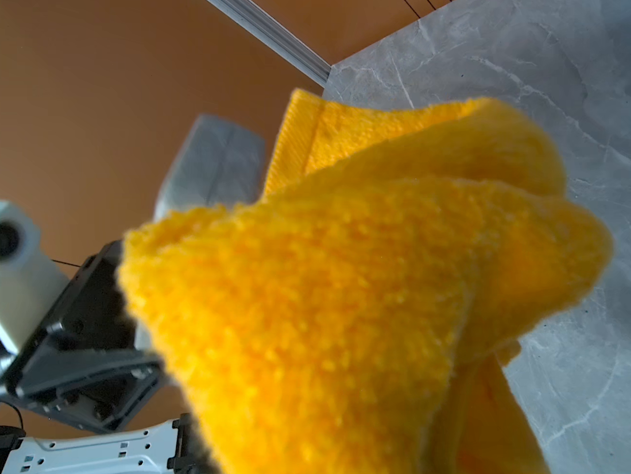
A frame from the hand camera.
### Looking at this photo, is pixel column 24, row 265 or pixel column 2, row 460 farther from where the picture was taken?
Pixel column 2, row 460 is the more distant one.

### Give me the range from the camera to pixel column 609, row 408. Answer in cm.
I'd estimate 23.0 centimetres.

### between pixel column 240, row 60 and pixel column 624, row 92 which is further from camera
Pixel column 240, row 60, I'd say.

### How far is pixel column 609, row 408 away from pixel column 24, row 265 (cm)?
It comes to 41.1 centimetres.

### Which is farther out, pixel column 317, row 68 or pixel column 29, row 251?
Pixel column 317, row 68, by depth.

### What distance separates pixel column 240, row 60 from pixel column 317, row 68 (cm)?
I get 20.1 centimetres.

